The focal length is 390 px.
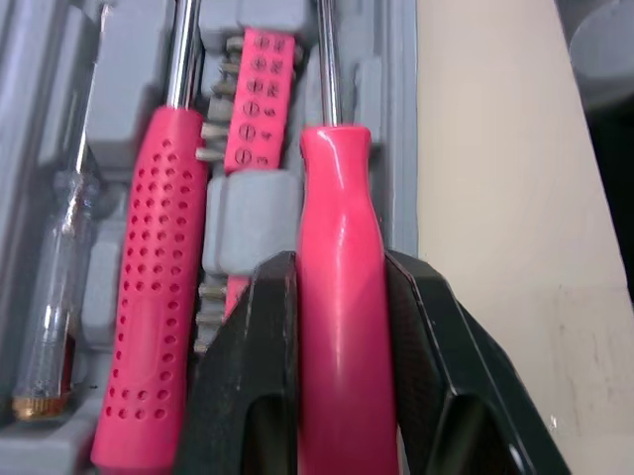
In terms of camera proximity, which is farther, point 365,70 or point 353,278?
point 365,70

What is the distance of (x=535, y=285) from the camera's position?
12.8 cm

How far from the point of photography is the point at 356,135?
9.9 centimetres

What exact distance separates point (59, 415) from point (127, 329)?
0.03 meters

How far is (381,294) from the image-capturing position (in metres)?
0.09

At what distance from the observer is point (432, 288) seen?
7.1 cm

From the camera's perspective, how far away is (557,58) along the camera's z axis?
14.2 centimetres

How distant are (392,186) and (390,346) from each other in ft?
0.16

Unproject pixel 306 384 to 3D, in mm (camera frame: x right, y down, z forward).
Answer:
(-2, 30, 78)

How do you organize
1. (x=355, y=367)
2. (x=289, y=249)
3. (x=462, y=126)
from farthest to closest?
(x=462, y=126)
(x=289, y=249)
(x=355, y=367)

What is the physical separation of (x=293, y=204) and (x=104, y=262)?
0.191 feet

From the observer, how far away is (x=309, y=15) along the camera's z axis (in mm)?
118

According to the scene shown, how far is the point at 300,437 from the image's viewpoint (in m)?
0.08

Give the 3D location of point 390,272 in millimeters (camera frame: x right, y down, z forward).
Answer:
(16, 8, 85)

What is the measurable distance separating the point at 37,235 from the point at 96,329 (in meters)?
0.03

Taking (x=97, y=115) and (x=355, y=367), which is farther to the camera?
(x=97, y=115)

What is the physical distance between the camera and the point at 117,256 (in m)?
0.11
